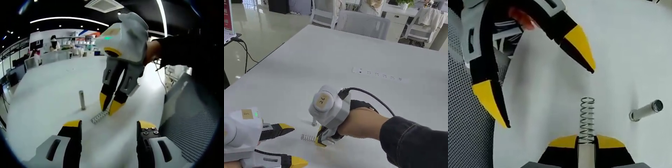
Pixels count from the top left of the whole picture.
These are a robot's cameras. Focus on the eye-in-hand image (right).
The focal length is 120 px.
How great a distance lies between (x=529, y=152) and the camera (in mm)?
138

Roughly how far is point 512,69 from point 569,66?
10.3 centimetres

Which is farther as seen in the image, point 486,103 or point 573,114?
point 573,114

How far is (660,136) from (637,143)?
1.50 inches

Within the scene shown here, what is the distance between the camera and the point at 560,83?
17.0cm

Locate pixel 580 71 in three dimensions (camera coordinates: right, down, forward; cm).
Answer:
(2.9, -1.9, 17.2)

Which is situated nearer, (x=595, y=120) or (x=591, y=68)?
(x=591, y=68)

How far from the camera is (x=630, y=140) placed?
117mm

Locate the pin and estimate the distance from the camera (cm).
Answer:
(647, 110), 8.9 cm

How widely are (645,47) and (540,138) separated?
0.744 ft

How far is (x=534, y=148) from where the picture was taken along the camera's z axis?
0.458 ft

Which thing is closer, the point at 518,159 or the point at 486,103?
the point at 486,103

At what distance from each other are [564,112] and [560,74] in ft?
0.18

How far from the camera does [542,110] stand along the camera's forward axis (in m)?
0.16

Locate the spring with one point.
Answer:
(586, 117)

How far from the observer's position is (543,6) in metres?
0.10

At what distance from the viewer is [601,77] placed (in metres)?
0.16

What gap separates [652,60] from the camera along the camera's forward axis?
0.15 m

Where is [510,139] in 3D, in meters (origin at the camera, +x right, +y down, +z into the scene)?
(-0.076, 0.079, 0.151)
